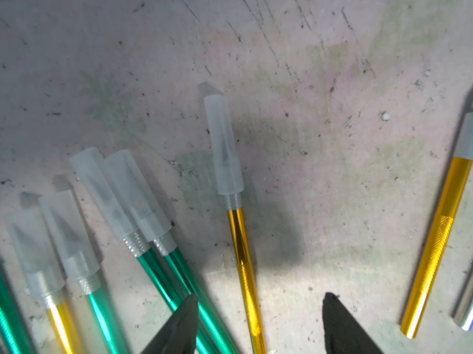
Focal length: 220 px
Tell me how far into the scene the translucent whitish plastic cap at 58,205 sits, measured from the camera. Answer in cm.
That's 9.9cm.

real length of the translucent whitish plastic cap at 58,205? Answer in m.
About 0.040m.

